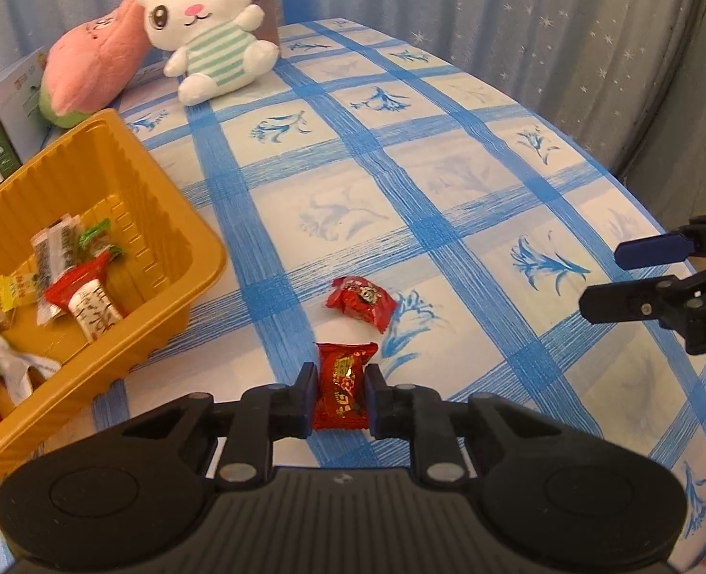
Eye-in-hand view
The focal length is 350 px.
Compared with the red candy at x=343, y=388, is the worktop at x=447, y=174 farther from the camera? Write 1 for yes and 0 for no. 1
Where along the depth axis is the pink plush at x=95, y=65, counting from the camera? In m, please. Roughly 0.272 m from the viewpoint.
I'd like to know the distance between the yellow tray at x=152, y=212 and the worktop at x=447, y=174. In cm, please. Around 21.5 cm, point to point.
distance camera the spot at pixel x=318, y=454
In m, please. It's 0.157 m away.
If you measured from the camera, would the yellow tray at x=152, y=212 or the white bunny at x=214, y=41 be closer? The yellow tray is nearer.
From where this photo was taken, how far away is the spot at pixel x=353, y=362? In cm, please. Approximately 15.2 cm.
